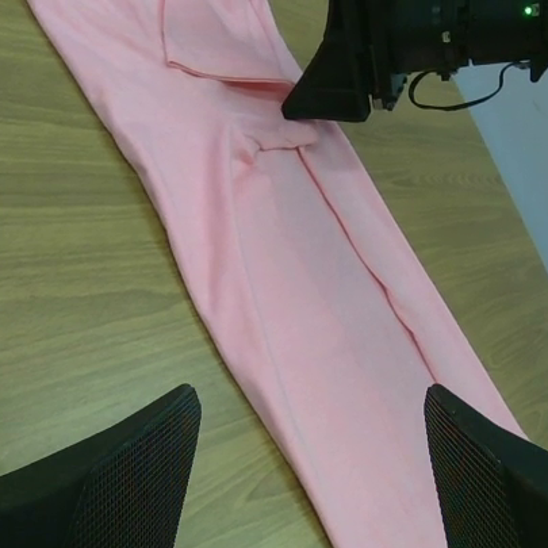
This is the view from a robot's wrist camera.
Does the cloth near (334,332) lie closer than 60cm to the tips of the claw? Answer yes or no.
yes

